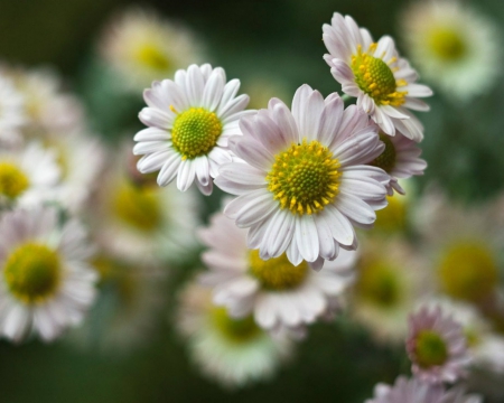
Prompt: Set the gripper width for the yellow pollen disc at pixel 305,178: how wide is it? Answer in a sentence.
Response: The yellow pollen disc at pixel 305,178 has a width of 0.017 meters.

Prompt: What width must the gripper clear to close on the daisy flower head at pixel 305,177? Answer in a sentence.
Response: The breadth of the daisy flower head at pixel 305,177 is about 0.039 meters.

